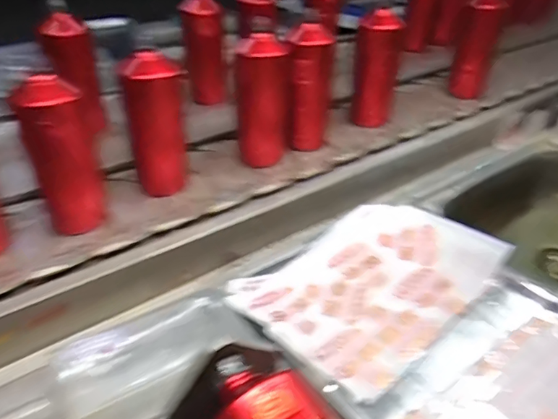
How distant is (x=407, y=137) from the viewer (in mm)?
835

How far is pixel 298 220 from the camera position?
0.732 m

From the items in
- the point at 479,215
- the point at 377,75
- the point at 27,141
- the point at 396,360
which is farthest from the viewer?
the point at 479,215

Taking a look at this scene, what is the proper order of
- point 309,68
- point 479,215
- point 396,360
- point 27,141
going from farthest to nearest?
point 479,215 → point 309,68 → point 27,141 → point 396,360

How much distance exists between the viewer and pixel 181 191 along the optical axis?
70.5cm

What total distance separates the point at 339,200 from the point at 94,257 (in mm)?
379

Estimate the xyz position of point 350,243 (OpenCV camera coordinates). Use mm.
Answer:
(92, 44, 627)

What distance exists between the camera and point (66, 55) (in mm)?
765

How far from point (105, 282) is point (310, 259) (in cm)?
24.2

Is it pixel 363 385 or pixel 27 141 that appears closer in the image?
pixel 363 385

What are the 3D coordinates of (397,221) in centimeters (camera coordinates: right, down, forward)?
(16.0, 1.6, 65.5)

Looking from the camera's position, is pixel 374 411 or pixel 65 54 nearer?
pixel 374 411

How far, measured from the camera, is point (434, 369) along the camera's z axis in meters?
0.476

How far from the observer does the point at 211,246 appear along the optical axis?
0.648 m

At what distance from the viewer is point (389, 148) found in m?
0.824

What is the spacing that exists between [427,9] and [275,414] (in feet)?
3.701

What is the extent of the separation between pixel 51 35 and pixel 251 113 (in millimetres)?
329

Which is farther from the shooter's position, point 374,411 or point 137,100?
point 137,100

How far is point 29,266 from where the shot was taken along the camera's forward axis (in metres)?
0.567

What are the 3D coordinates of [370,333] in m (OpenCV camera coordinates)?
(0.096, 0.130, 0.507)

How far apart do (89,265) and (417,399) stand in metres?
0.388

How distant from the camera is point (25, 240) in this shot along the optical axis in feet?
1.998

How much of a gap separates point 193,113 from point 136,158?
248mm
